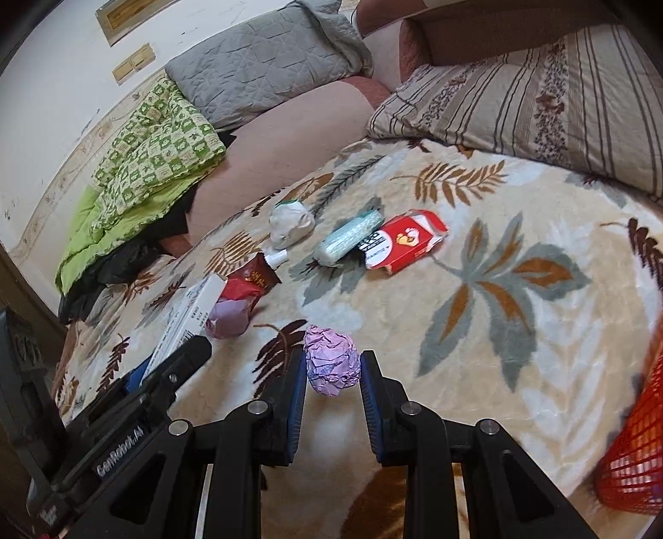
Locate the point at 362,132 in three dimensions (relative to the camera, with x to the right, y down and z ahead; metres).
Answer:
(0.083, -0.376, 0.645)

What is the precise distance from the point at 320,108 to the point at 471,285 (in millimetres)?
648

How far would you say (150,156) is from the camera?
0.535 meters

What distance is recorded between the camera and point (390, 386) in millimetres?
91

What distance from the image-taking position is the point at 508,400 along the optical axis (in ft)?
0.373

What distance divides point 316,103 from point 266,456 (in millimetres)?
775

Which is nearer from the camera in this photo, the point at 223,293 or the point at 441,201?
the point at 223,293

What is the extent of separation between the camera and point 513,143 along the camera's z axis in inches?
11.77

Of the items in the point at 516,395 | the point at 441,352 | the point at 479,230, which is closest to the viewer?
the point at 516,395

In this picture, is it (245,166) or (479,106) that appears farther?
(245,166)

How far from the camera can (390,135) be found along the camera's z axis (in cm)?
54.4

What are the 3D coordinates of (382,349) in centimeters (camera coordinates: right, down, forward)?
(3.7, 5.7, 18.1)

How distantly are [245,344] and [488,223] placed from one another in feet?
0.902

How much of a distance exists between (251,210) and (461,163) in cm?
44.6

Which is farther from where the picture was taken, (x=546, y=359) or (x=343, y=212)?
(x=343, y=212)

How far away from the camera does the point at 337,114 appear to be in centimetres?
62.2

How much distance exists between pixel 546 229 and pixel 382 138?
0.508 m

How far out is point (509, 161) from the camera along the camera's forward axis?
299mm

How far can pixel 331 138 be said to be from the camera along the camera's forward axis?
63.4 cm

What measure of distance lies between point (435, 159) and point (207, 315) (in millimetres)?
390

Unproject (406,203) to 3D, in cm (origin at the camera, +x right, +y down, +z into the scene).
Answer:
(9.6, -8.6, 32.0)

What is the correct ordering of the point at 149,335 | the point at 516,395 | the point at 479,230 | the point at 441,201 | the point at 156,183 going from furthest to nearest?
the point at 156,183, the point at 149,335, the point at 441,201, the point at 479,230, the point at 516,395

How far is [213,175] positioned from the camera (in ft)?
1.973
